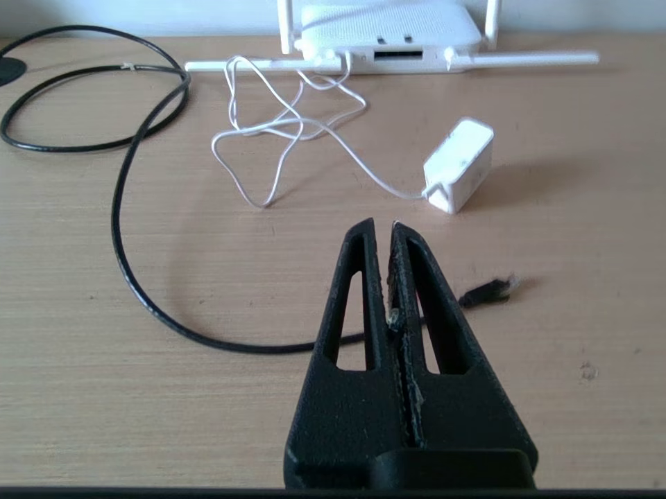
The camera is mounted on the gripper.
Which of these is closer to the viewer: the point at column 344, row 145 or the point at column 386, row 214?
point at column 386, row 214
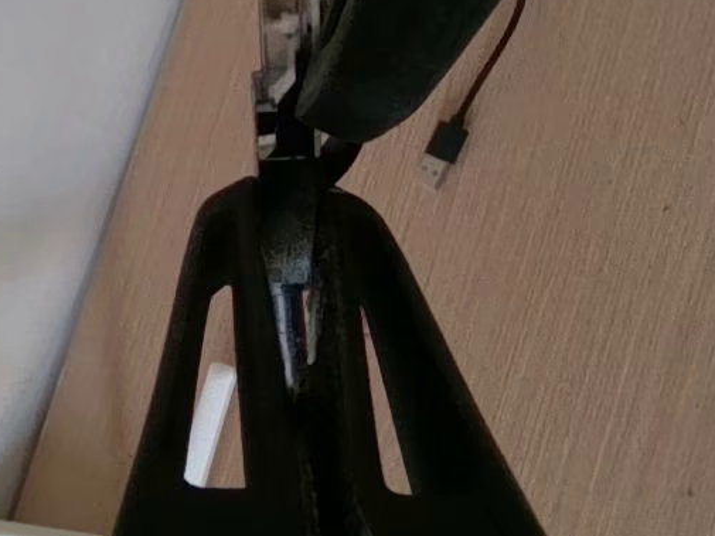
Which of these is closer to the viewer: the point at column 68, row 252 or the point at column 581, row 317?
point at column 581, row 317
